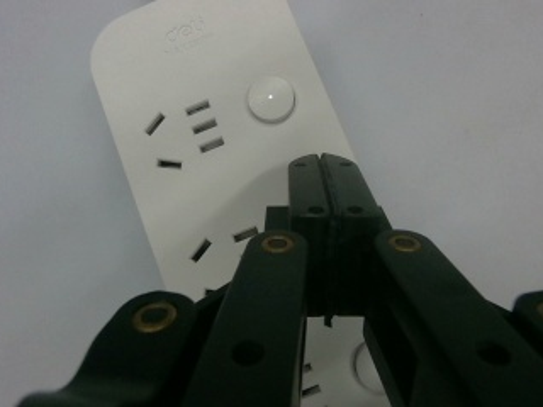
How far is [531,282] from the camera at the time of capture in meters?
0.130

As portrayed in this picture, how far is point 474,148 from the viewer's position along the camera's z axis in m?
0.138

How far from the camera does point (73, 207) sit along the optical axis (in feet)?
0.505

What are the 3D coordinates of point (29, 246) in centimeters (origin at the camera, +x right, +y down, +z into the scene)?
(-9.8, 1.8, 15.4)

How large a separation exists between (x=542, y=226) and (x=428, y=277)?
9.9cm

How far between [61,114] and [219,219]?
0.310ft

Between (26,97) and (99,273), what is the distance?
8.3 centimetres

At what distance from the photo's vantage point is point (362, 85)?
0.478 ft

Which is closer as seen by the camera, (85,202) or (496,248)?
(496,248)

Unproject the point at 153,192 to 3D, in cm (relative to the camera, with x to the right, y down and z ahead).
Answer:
(-3.7, -0.4, 12.0)

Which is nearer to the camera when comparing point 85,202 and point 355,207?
point 355,207

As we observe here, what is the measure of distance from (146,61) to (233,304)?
9.6cm

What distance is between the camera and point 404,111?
14.2 cm

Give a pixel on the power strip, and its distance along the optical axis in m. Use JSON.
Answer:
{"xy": [214, 128], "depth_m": 0.119}

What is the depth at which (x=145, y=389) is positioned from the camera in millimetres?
49

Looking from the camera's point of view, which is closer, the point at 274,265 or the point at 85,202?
the point at 274,265

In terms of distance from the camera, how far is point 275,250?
2.94 inches

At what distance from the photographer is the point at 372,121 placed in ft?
0.471
